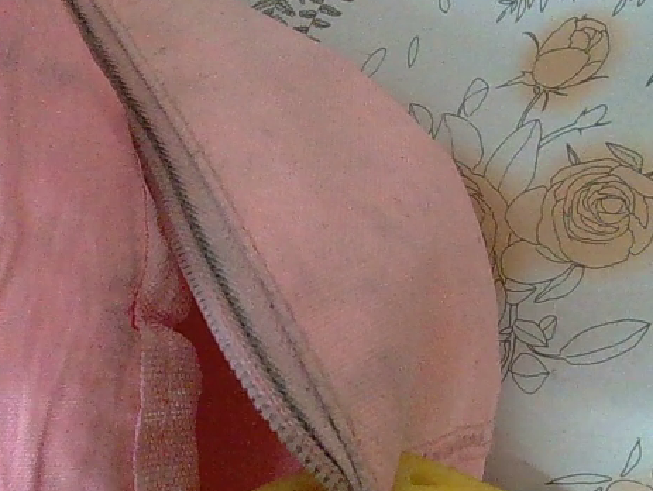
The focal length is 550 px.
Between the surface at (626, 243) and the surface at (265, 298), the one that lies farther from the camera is the surface at (626, 243).
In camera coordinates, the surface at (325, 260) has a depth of 8 cm.
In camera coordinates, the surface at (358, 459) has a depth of 7 cm.
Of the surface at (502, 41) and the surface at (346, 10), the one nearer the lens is the surface at (502, 41).
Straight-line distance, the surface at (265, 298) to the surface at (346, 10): 13 cm.
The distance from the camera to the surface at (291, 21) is 18 cm.
